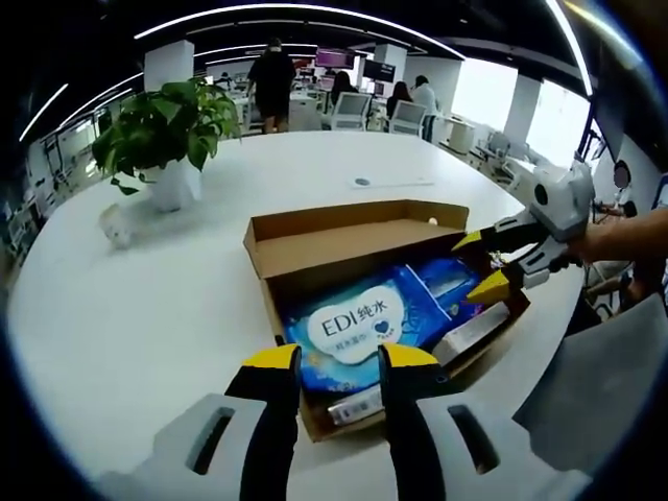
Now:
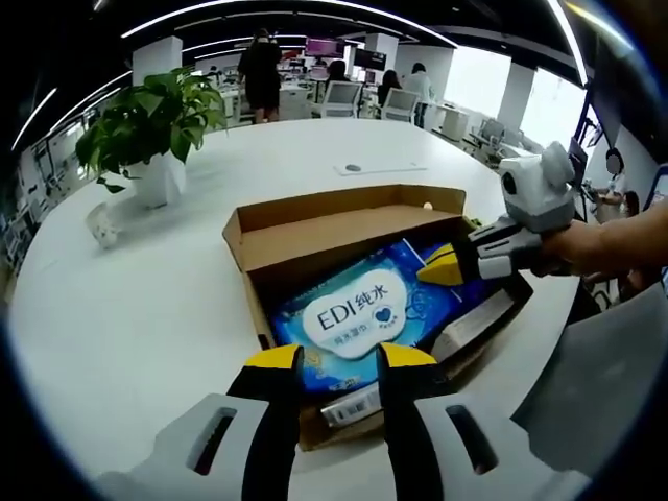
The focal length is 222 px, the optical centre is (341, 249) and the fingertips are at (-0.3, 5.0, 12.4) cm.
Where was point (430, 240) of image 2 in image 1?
[434, 254]
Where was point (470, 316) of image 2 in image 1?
[467, 325]
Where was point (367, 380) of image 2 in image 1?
[366, 384]
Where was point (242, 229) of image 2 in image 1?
[257, 237]
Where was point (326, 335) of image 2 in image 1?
[328, 341]
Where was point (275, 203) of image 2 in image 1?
[289, 214]
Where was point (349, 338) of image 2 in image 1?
[350, 345]
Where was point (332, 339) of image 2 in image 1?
[334, 345]
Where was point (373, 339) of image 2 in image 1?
[371, 348]
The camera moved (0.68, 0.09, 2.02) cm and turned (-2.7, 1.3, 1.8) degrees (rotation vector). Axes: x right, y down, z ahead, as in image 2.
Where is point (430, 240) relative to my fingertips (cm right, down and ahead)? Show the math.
Match in image 1: (434, 254)
Lens distortion: small
With the camera's turn undone = (434, 254) rotated by (2.7, -1.3, -1.8) degrees = (428, 241)
Parallax in x = 428 - 430 = -2 px, too small to triangulate
Depth ≈ 28.0 cm
Right of the camera ≈ 11.9 cm
Down from the camera ≈ -1.2 cm
From the fingertips = (right, down, depth) - fingertips = (11.9, -1.2, 28.0) - (-0.3, 5.0, 12.4) = (12.2, -6.2, 15.6) cm
Between the fingers? no
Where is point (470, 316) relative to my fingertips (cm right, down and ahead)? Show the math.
Match in image 1: (467, 325)
Lens distortion: too large to triangulate
Depth ≈ 19.8 cm
Right of the camera ≈ 13.6 cm
Down from the camera ≈ 7.1 cm
From the fingertips = (right, down, depth) - fingertips = (13.6, 7.1, 19.8) - (-0.3, 5.0, 12.4) = (13.9, 2.1, 7.4) cm
Between the fingers? no
